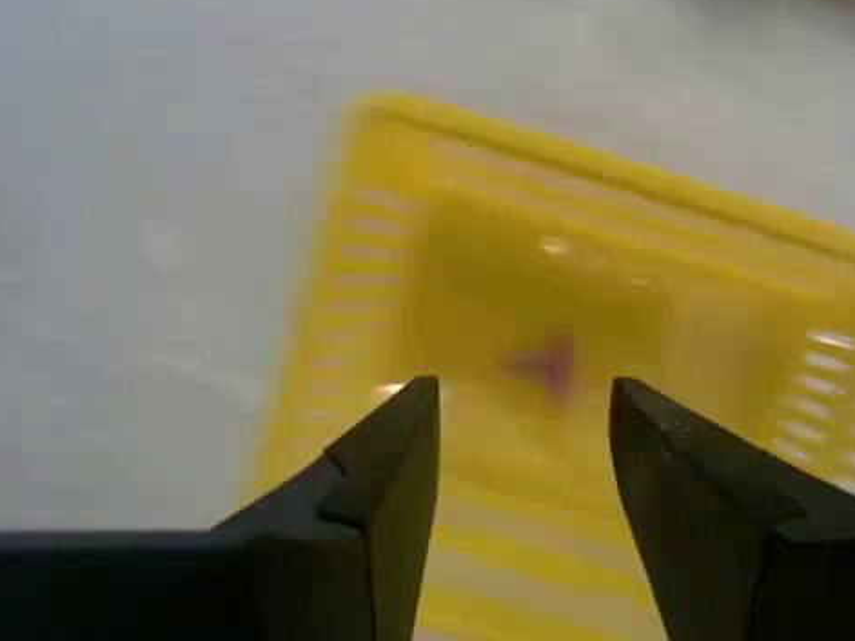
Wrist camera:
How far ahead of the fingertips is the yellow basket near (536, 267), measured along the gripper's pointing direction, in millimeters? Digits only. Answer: 79
